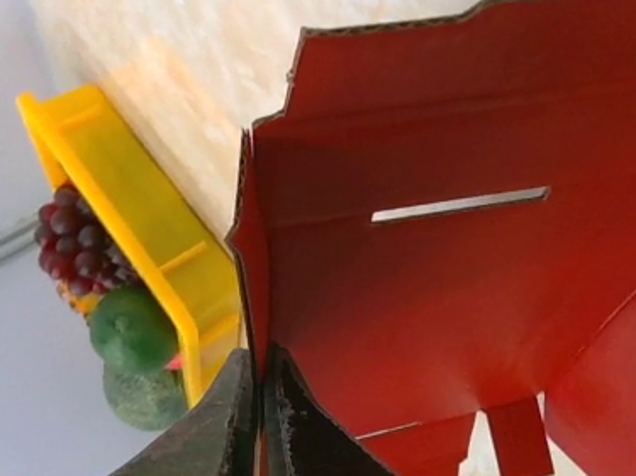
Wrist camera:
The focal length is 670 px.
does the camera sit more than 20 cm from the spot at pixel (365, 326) nope
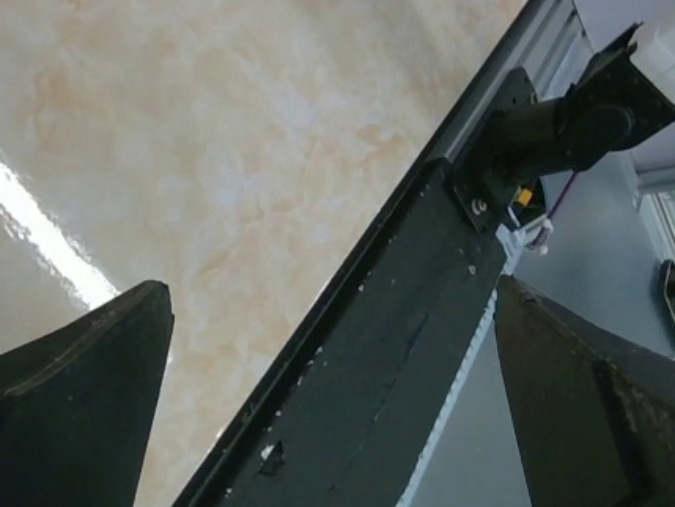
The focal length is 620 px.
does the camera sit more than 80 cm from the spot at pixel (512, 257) nope
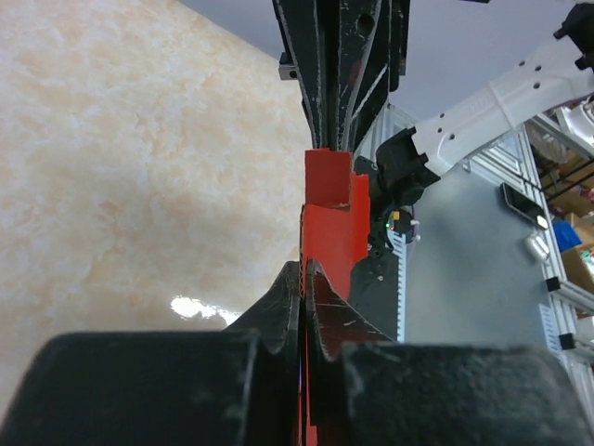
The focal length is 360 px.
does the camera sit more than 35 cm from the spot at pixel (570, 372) yep
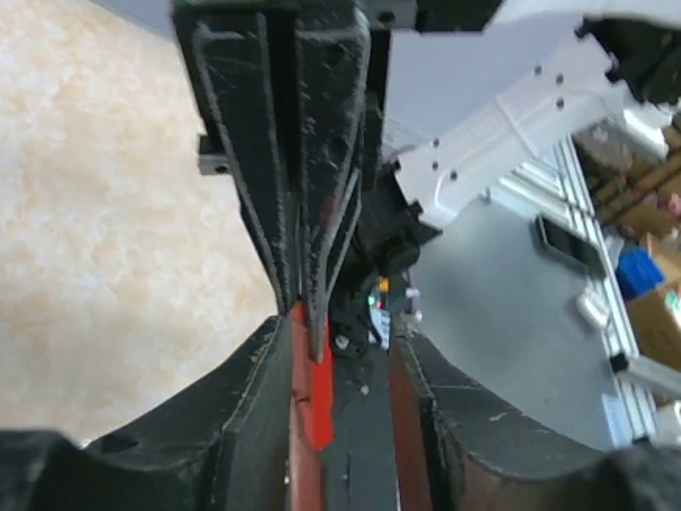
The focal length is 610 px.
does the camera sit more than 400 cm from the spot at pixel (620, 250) nope
